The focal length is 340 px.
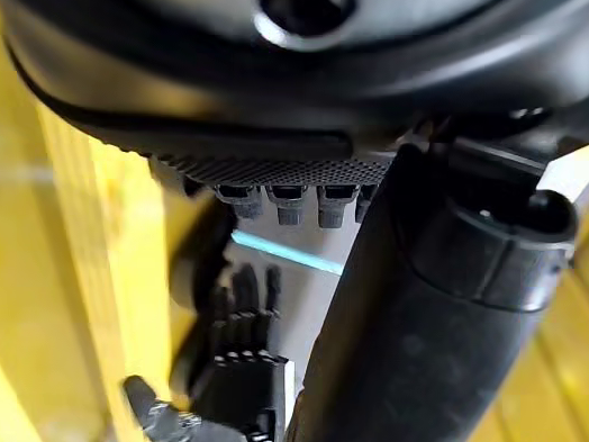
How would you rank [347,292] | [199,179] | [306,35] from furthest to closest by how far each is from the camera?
[199,179], [347,292], [306,35]

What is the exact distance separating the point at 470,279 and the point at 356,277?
2.0 centimetres

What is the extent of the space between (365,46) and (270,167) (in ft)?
0.147

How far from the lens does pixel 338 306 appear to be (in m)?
0.069

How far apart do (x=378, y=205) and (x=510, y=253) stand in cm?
2.3

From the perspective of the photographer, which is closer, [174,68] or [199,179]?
[174,68]

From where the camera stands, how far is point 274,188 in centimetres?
11.3

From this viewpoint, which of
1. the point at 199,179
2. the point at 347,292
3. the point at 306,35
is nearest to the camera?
the point at 306,35

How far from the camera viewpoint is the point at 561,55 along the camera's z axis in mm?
40

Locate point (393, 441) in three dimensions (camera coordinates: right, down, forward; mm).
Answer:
(20, 44, 64)

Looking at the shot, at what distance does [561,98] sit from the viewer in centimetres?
4.6

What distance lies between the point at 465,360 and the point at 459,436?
0.065ft

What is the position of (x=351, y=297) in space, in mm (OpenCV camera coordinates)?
(11, 15, 64)

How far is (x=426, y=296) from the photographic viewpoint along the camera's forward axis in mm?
52

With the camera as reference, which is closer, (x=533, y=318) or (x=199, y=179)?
(x=533, y=318)

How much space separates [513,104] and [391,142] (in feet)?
0.059

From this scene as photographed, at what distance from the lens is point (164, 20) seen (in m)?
0.046

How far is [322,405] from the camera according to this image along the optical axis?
0.072 m

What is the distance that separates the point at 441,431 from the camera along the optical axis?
0.060m

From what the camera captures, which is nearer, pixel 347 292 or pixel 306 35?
pixel 306 35

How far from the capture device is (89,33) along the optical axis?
4.7cm

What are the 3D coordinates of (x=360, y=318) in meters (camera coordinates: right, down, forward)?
(0.012, 0.018, 0.060)

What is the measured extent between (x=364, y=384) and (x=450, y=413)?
0.64 inches
